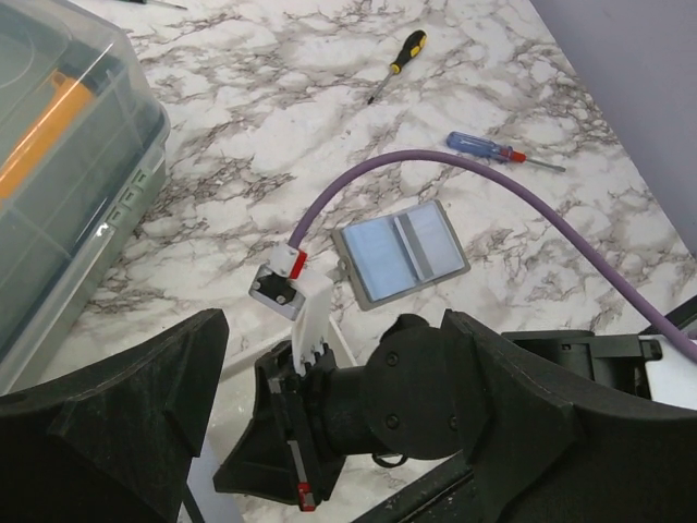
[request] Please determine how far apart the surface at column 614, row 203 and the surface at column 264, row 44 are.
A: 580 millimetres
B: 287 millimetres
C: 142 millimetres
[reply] A: 580 millimetres
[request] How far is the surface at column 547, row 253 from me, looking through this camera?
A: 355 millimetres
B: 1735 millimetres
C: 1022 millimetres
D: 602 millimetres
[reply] D: 602 millimetres
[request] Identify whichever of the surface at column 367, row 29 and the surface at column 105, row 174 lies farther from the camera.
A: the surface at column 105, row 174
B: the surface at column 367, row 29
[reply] B: the surface at column 367, row 29
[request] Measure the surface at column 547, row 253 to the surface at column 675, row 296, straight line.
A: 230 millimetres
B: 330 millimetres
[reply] A: 230 millimetres
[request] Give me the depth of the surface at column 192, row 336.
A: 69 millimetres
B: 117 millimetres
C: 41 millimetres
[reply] B: 117 millimetres
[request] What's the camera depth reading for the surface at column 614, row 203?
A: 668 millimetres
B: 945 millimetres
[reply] A: 668 millimetres
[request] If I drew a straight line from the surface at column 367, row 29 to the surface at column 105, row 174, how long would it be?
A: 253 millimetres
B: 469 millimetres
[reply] B: 469 millimetres
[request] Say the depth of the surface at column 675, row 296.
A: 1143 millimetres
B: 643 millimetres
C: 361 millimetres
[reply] B: 643 millimetres
